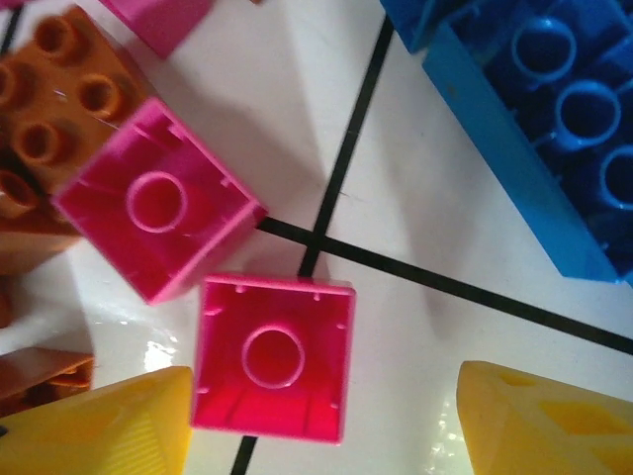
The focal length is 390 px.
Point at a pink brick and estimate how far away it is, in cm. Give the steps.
Pixel: (275, 336)
Edge pixels: (197, 349), (348, 364)
Size in the image = √((348 − 197)² + (364 − 349)²) = 152 px
Real size ≈ 3.2 cm
Distance = focal length × real size ÷ size in the image = 390 × 3.2 ÷ 152 = 8.2 cm
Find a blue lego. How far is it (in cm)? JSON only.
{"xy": [532, 74], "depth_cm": 7.9}
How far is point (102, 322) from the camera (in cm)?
10.5
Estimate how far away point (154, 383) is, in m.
0.081
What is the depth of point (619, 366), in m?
0.097
